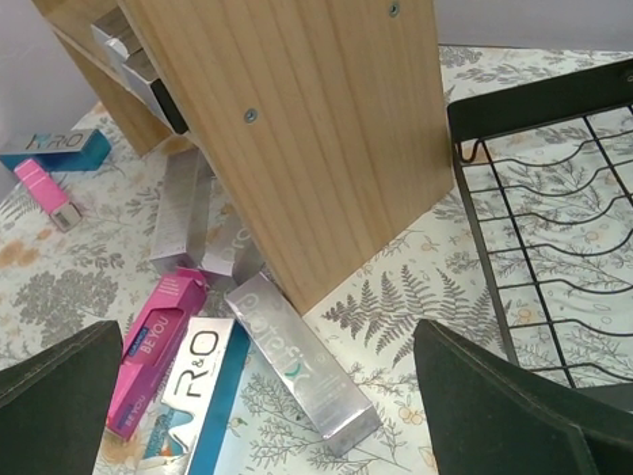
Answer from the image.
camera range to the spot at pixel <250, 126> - 35.0 centimeters.
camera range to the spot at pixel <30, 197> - 75.2 centimeters.
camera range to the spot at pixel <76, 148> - 72.6 centimeters.
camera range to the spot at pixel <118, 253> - 61.6 centimeters.
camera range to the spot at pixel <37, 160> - 76.3 centimeters.
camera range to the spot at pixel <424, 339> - 14.1 centimeters.
